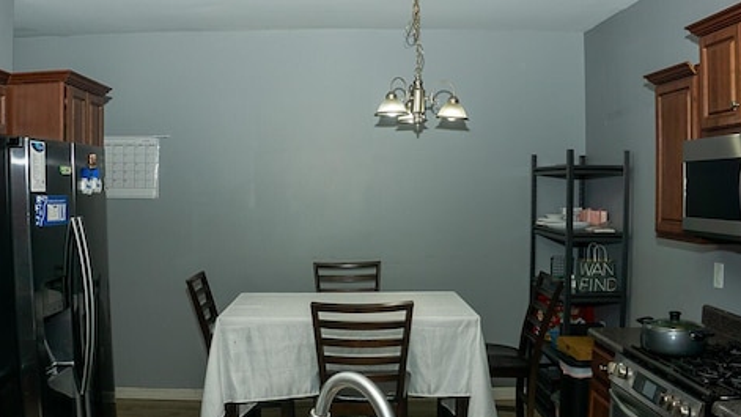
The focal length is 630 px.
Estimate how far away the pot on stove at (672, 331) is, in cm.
242.2
